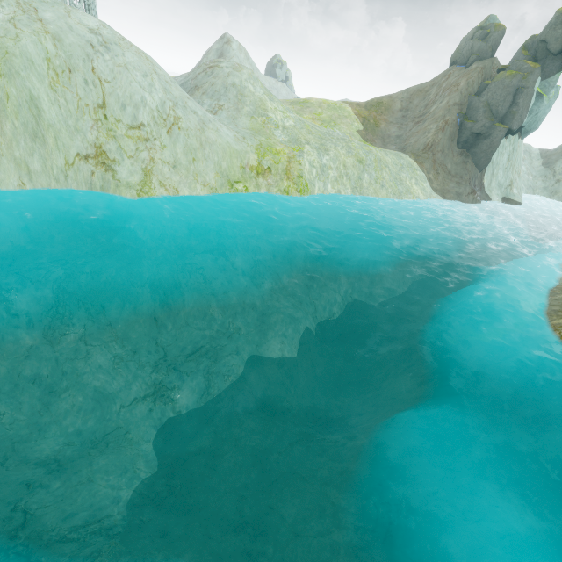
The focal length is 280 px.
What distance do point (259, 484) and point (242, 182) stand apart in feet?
62.1

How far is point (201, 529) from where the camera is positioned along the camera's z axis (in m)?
9.98

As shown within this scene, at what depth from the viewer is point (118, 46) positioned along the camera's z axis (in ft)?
55.7

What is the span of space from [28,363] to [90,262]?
5284 mm

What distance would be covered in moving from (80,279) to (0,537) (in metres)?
9.82

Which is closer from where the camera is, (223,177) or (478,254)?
(223,177)

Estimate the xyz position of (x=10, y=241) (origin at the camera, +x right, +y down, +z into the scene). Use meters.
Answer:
(-13.83, -2.05, 14.39)

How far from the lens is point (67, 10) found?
15.7m

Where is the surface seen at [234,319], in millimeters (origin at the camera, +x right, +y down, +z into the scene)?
(-2789, 2311, 17000)

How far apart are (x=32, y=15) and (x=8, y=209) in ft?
32.6

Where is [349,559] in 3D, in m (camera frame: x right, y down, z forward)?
(2.08, 8.53, 8.60)

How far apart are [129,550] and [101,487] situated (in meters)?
3.27

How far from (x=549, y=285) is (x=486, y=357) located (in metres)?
8.30

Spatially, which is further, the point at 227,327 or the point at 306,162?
the point at 306,162

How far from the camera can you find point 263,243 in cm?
2019

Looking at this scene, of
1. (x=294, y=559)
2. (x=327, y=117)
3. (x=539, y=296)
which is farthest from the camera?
(x=327, y=117)

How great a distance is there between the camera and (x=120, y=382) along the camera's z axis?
1340cm

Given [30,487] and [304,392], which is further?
[304,392]

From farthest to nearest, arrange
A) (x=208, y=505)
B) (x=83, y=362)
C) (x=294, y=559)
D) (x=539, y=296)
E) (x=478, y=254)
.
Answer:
(x=478, y=254)
(x=539, y=296)
(x=83, y=362)
(x=208, y=505)
(x=294, y=559)

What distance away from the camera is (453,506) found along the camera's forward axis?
8109 millimetres

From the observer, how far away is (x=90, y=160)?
1614 centimetres

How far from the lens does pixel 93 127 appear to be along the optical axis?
16109 millimetres

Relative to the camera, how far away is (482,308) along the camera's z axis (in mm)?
16953
